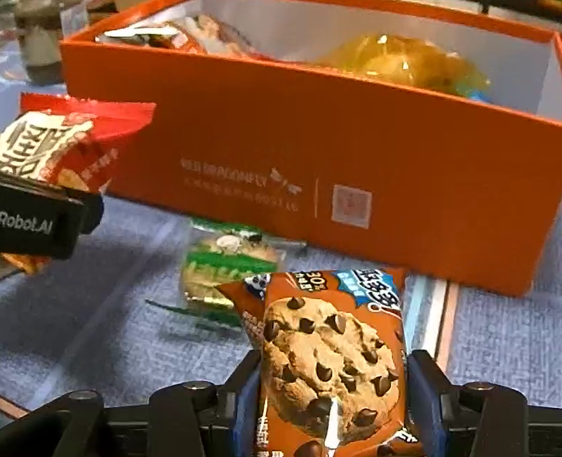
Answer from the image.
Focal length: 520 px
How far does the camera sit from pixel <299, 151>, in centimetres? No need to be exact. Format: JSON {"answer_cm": 26}
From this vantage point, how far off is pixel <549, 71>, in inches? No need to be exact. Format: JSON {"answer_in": 12}
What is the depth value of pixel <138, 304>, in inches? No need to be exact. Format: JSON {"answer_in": 10}
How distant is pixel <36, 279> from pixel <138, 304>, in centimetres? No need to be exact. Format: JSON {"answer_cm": 7}
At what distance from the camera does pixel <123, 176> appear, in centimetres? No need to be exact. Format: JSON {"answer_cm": 32}
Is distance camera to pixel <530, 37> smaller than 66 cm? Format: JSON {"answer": true}
